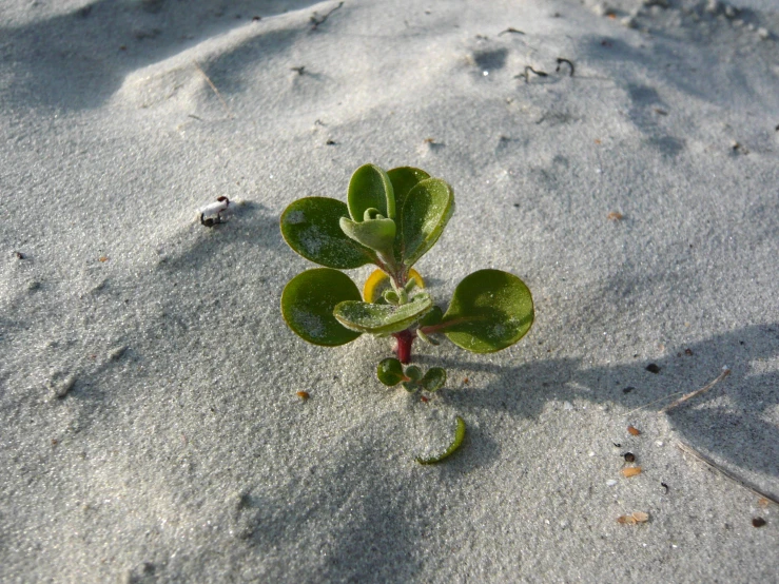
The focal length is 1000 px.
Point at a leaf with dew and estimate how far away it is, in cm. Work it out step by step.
Position in the image: (323, 234)
Endpoints: (287, 207), (364, 265)
Size in the image = sqrt((364 - 287)^2 + (265 - 207)^2) = 96 px
True size ≈ 2.6 cm
Distance = focal length * true size / size in the image = 1000 * 2.6 / 96 = 27.1 cm
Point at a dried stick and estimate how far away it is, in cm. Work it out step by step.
Position in the image: (685, 396)
Endpoints: (625, 414), (729, 373)
Size in the image = sqrt((729 - 625)^2 + (414 - 373)^2) = 112 px
True size ≈ 3.3 cm
Distance = focal length * true size / size in the image = 1000 * 3.3 / 112 = 29.5 cm
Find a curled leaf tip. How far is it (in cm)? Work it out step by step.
Position in the image: (451, 446)
Endpoints: (428, 464), (464, 420)
Size in the image = sqrt((464 - 428)^2 + (464 - 420)^2) = 57 px
True size ≈ 1.5 cm
Distance = focal length * true size / size in the image = 1000 * 1.5 / 57 = 26.3 cm
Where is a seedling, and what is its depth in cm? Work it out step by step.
Position in the image: (394, 283)
Endpoints: (285, 211), (512, 344)
Size in the image = sqrt((512 - 285)^2 + (344 - 211)^2) = 263 px
True size ≈ 7.1 cm
Distance = focal length * true size / size in the image = 1000 * 7.1 / 263 = 27.0 cm
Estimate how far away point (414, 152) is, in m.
0.355
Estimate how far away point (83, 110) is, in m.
0.378
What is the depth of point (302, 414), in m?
0.277
